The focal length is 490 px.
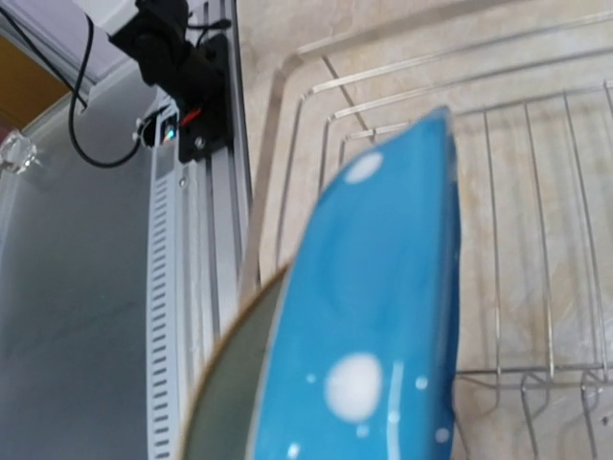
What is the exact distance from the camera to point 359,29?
1.631 ft

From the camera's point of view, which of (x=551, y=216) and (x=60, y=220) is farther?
(x=60, y=220)

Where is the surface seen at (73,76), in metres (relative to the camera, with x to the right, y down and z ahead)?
(-0.378, -0.255, 0.745)

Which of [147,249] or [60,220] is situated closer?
[147,249]

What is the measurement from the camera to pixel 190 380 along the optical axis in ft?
1.34

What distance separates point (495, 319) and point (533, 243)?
2.30 inches

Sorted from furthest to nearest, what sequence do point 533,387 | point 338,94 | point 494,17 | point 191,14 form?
point 191,14, point 338,94, point 494,17, point 533,387

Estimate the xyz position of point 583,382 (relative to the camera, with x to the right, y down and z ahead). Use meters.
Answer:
(0.170, 0.092, 0.263)

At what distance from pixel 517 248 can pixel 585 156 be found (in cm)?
8.6

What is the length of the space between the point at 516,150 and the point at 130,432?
1.338 feet

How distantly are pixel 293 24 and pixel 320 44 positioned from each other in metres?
0.07

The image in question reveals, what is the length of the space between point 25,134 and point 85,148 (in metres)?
0.27

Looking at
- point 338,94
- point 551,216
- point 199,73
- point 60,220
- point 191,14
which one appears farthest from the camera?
point 191,14

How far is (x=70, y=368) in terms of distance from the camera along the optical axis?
1.624ft

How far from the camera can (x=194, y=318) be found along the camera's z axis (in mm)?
436

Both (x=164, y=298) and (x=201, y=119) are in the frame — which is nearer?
(x=164, y=298)

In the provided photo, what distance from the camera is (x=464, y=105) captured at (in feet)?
1.28

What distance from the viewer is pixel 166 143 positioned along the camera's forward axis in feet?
1.91

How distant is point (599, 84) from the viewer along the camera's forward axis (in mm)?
333

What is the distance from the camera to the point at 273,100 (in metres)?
0.52

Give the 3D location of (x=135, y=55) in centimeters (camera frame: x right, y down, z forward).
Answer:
(-17.2, -18.1, 47.5)

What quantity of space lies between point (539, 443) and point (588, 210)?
0.16 meters

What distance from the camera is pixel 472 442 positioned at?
28.1cm
